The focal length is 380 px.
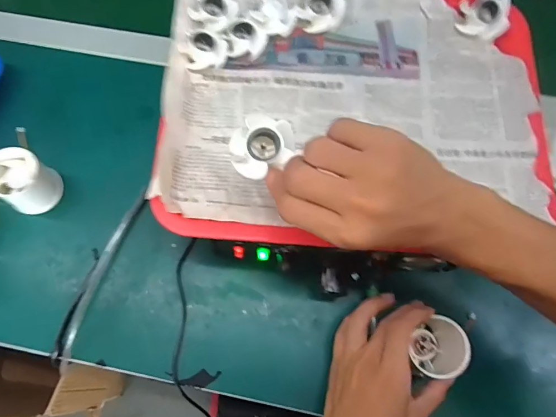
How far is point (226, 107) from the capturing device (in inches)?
14.18

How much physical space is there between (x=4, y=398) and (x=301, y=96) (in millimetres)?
866

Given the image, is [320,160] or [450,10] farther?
[450,10]

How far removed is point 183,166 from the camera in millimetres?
332

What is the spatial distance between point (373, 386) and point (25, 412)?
2.673 feet

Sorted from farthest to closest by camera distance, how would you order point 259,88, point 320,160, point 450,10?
point 450,10
point 259,88
point 320,160

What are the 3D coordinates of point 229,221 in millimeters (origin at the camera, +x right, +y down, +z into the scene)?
(-42, 11, 321)

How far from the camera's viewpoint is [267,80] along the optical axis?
0.371m

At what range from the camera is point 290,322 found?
1.250ft

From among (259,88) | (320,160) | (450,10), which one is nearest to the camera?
(320,160)

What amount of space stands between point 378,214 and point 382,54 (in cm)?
22.7

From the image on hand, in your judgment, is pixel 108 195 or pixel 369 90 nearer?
pixel 369 90

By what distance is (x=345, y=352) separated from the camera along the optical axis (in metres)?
0.340

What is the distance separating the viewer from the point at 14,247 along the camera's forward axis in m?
0.384

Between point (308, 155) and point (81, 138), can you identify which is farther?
point (81, 138)

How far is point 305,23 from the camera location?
0.395m

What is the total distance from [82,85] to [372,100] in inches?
13.45

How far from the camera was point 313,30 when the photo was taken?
394 millimetres

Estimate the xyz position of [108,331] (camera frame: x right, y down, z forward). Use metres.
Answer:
(-0.168, 0.121, 0.357)

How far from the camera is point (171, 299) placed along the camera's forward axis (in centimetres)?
37.6

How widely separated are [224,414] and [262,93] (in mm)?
415

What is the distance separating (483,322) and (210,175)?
33.6 cm

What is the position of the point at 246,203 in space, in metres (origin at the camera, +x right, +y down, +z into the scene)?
(-0.028, -0.004, 0.329)
